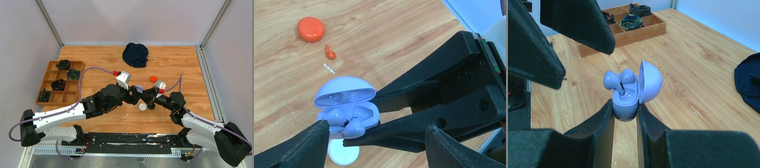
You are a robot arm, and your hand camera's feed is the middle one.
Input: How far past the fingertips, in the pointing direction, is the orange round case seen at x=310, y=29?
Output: 28.5 cm
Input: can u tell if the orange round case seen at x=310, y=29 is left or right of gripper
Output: left
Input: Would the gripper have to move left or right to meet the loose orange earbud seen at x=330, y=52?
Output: left
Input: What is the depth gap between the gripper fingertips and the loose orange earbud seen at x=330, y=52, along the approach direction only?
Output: 25.8 cm
